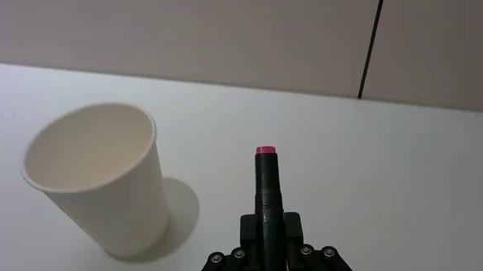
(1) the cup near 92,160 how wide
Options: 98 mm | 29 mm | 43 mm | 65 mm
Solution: 98 mm
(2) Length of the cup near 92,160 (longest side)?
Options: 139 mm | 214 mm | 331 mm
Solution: 139 mm
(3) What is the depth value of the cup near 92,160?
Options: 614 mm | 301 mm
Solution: 301 mm
